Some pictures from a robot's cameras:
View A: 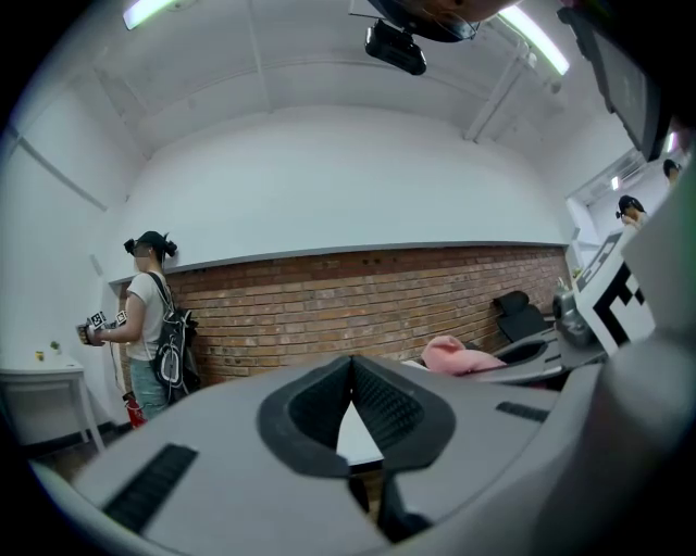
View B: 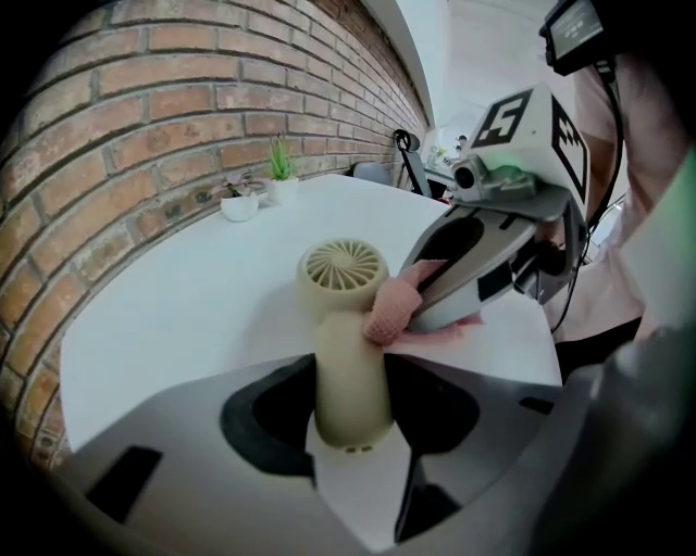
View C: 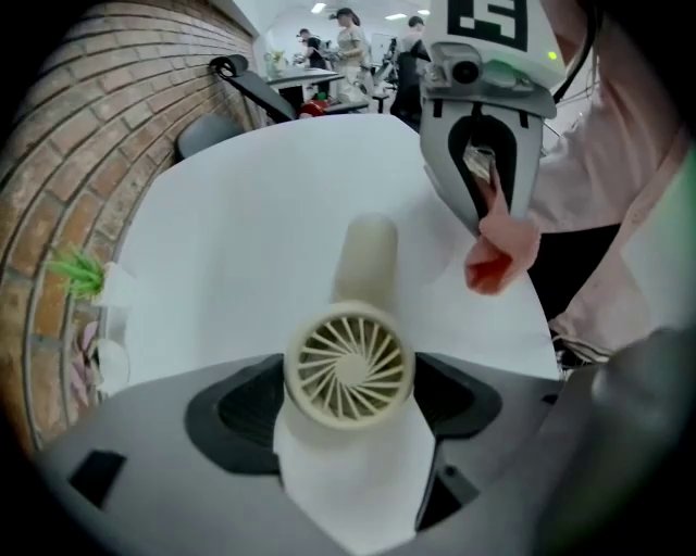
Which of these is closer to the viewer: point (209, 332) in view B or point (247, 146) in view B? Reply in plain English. Point (209, 332) in view B, by the look of it.
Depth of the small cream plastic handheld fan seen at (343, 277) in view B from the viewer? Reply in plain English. Approximately 109 mm.
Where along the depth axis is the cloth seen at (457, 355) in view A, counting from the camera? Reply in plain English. It's roughly 136 mm from the lens.
